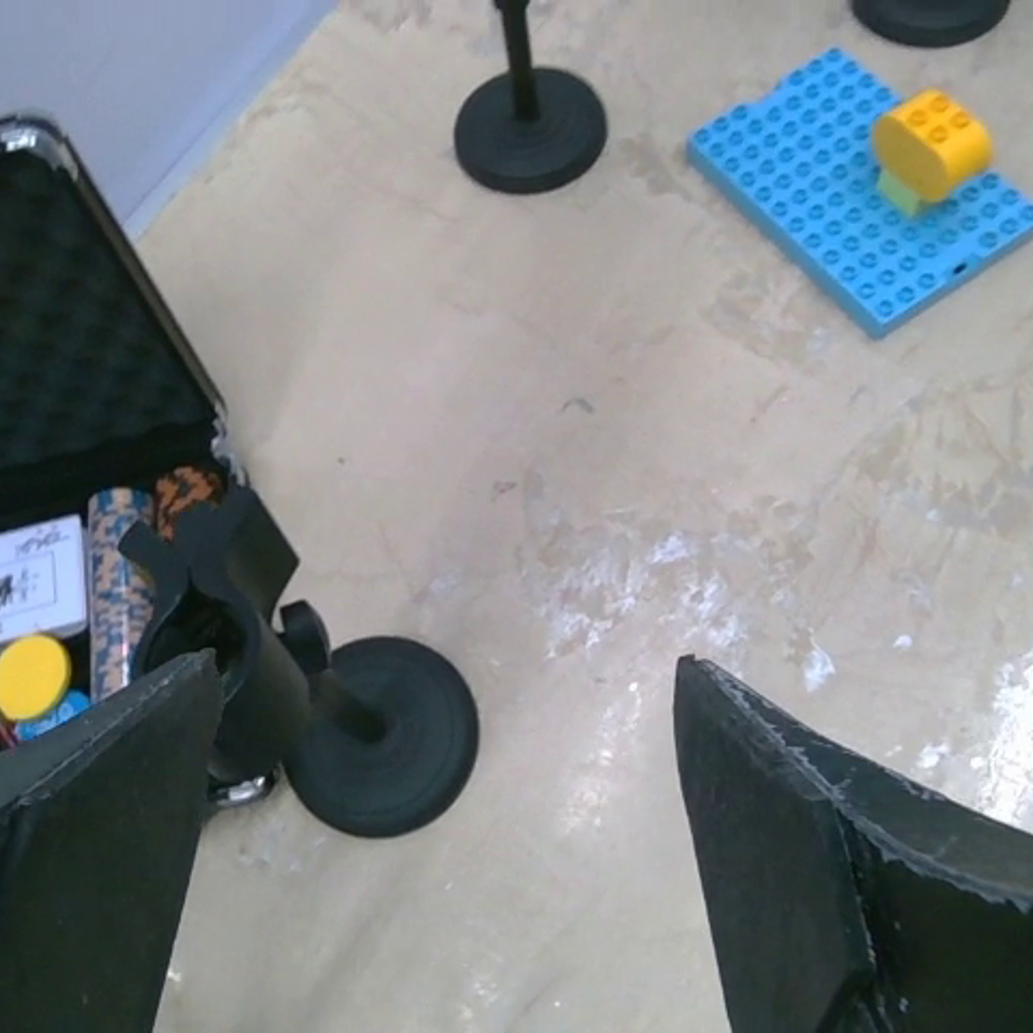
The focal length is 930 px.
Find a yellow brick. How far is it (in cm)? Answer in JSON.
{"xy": [932, 145], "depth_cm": 52.2}
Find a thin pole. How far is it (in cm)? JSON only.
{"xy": [515, 52], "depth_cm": 59.7}
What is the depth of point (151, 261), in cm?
67.7
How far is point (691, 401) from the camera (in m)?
0.57
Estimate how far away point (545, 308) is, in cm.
60.9
